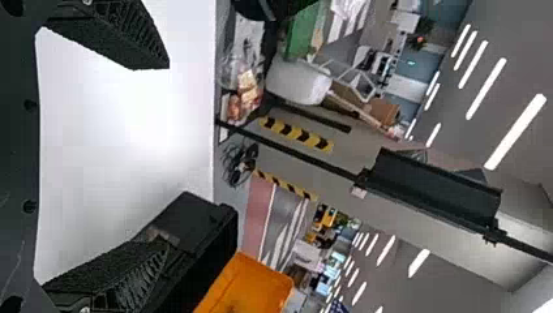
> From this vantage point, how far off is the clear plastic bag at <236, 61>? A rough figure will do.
approximately 1.99 m
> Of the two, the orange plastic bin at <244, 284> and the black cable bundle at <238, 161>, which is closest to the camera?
the orange plastic bin
